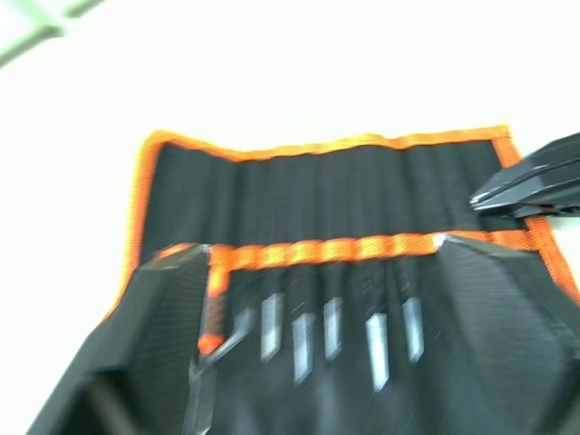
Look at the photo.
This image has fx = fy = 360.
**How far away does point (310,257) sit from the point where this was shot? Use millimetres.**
164 millimetres

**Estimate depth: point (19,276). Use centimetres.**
17.8 centimetres

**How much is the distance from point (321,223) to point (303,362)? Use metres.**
0.064 metres

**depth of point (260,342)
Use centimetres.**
15.0 centimetres

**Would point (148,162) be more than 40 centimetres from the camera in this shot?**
no

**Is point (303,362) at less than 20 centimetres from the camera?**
yes

